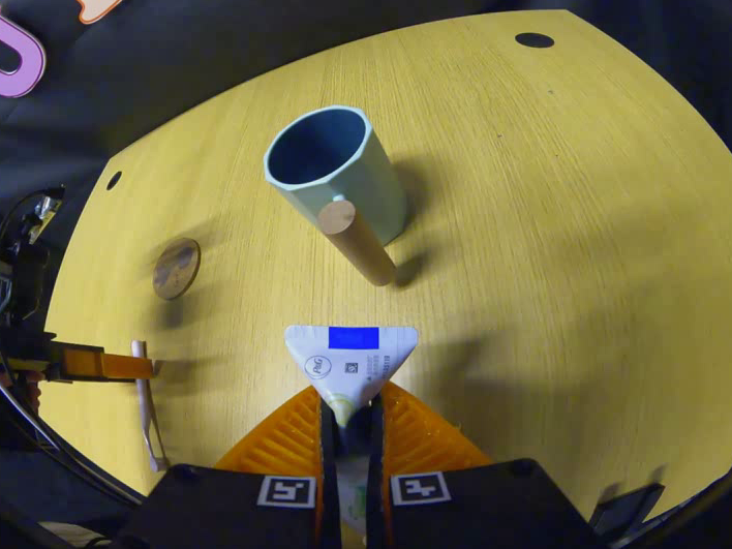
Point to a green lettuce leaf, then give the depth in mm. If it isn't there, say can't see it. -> can't see it
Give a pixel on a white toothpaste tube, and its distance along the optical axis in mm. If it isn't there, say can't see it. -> x=351, y=360, 117 millimetres
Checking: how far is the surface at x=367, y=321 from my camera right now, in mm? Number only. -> 248
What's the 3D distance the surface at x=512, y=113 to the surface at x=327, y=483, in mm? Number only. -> 352
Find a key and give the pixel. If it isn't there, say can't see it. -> can't see it
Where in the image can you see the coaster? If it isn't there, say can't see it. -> x=176, y=268
